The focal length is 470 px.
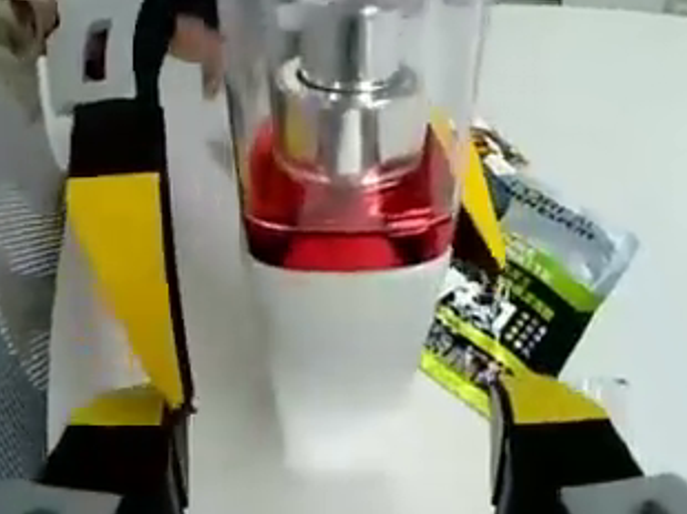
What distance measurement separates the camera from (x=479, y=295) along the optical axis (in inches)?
8.58

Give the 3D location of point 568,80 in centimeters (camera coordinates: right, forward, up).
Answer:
(23.0, 40.9, 17.0)

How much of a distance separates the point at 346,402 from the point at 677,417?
167 millimetres

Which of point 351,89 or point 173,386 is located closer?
point 351,89

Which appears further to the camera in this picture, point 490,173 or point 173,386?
point 490,173

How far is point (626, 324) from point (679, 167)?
19.4 cm

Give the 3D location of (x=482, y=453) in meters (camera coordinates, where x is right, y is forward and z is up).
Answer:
(0.053, 0.168, -0.079)

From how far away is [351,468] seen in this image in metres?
0.165

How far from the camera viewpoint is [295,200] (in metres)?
0.073

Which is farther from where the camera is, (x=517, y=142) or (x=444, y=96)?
(x=517, y=142)

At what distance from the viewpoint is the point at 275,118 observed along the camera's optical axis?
0.227 ft

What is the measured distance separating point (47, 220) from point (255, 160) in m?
0.252

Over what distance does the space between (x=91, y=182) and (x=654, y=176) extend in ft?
1.186

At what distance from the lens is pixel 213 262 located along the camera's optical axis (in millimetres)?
236

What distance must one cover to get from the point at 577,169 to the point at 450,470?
0.233 m

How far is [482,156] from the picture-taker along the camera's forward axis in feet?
0.998

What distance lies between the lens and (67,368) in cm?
18.4

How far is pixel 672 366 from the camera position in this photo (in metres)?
0.188

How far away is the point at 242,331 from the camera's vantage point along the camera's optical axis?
207 mm

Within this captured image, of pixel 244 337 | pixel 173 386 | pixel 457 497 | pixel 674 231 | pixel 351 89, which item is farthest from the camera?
pixel 674 231

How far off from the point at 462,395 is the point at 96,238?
14.9 centimetres

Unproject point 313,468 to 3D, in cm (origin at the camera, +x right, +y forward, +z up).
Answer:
(-1.1, 16.5, -8.1)

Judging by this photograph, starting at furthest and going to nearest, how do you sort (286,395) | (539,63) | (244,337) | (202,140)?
(539,63), (202,140), (244,337), (286,395)
